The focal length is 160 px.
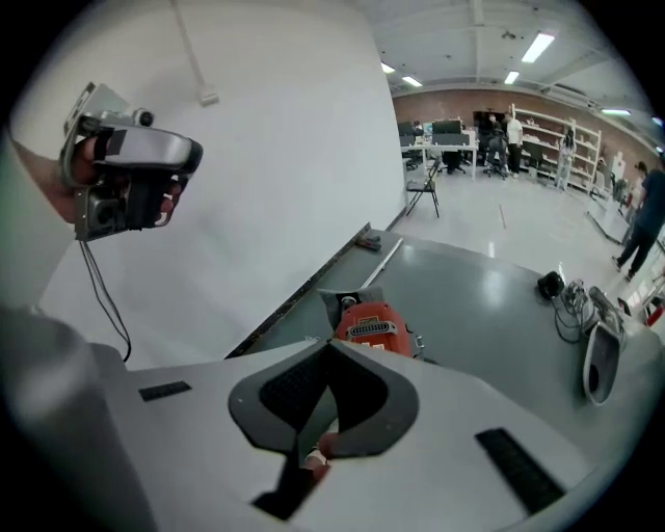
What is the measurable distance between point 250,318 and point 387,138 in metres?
2.144

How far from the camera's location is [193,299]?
643 millimetres

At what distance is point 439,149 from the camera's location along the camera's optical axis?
2584 mm

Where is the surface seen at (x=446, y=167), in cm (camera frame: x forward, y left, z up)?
(314.2, -291.6, 252.6)

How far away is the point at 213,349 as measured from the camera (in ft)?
2.527

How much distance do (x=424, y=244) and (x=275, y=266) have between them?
1190 millimetres

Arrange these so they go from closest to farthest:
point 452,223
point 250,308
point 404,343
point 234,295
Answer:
1. point 404,343
2. point 234,295
3. point 250,308
4. point 452,223

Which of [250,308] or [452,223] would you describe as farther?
[452,223]

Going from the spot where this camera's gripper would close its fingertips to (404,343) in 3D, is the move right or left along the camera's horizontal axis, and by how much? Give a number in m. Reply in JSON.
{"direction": "right", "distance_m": 0.214}

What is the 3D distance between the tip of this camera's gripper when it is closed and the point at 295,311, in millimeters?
1089

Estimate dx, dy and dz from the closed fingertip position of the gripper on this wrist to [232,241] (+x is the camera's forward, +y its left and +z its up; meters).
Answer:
(0.622, 0.516, 0.178)

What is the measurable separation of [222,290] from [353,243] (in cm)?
114.5

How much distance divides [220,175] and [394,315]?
93.4cm

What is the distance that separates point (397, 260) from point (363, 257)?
29.0 centimetres

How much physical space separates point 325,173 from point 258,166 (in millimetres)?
487

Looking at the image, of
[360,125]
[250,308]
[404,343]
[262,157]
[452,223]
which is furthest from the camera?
[452,223]

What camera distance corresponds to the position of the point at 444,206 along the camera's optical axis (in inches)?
83.21

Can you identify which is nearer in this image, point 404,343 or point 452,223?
point 404,343

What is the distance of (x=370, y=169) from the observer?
136.2 centimetres

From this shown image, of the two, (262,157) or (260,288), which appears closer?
(262,157)

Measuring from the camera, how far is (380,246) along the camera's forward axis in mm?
1334

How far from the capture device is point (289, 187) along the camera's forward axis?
0.866 meters

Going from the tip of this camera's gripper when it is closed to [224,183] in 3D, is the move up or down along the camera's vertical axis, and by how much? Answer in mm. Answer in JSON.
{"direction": "up", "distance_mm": 447}

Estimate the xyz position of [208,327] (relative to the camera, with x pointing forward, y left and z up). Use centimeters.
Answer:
(72.8, 71.6, -35.7)

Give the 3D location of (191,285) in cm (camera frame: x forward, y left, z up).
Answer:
(62.3, 70.3, -9.7)

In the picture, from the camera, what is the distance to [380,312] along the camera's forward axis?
1.534 ft

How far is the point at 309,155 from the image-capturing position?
0.882 m
